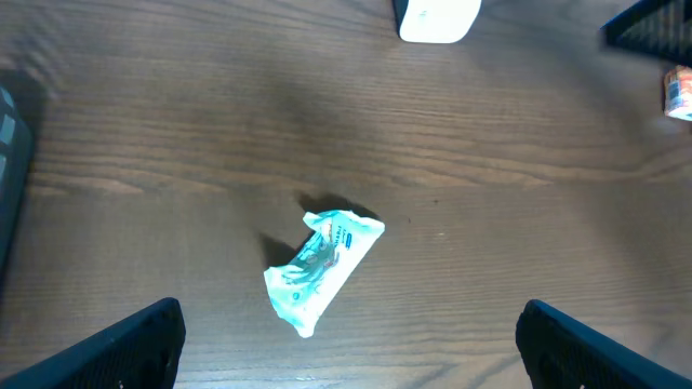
Query: Does pixel column 43, row 299 lie beyond 100 mm of the camera?
(A) Yes
(B) No
Result: A
Query: Does pixel column 25, row 129 lie beyond 200 mm of the camera?
(A) No
(B) Yes
Result: B
Query: Does pixel column 145, row 206 lie beyond 200 mm of the camera?
(A) Yes
(B) No
Result: A
Query: Does pixel column 543, row 70 lie beyond 620 mm of the camera?
(A) No
(B) Yes
Result: A
Query: Does pixel column 161, row 222 lie beyond 600 mm of the camera?
(A) Yes
(B) No
Result: B
Query: Does pixel column 637, row 371 lie beyond 30 mm of the camera?
(A) Yes
(B) No
Result: A
